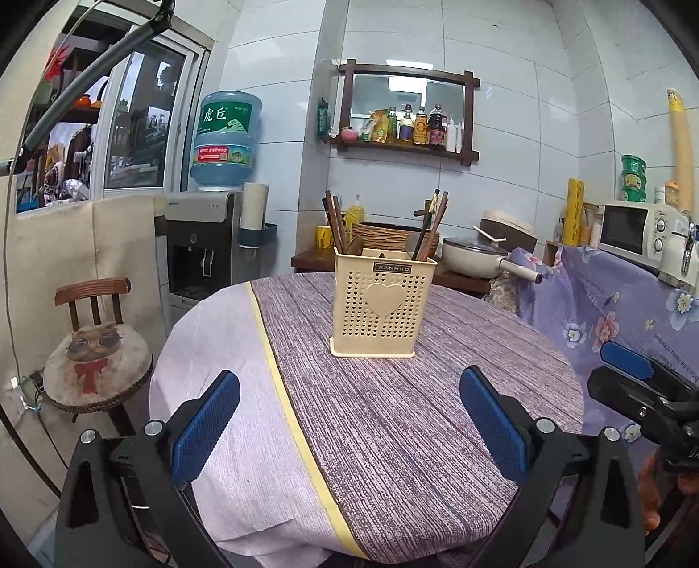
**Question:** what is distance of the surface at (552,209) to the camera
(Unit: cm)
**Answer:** Approx. 121.5 cm

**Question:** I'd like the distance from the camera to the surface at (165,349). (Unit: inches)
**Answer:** Approx. 13.5 in

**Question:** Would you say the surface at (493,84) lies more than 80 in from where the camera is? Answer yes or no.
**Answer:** No

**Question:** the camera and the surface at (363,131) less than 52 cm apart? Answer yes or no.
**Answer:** No

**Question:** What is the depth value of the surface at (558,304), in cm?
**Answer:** Approx. 88.3 cm

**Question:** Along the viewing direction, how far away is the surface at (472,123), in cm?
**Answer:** Approx. 116.0 cm

